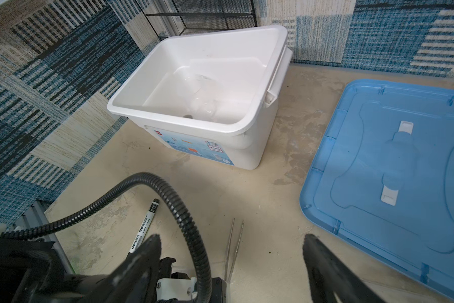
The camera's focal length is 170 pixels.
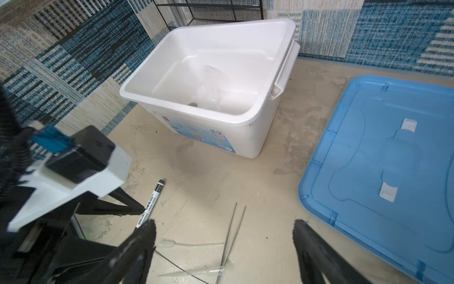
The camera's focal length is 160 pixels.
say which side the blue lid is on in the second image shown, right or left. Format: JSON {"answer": "right"}
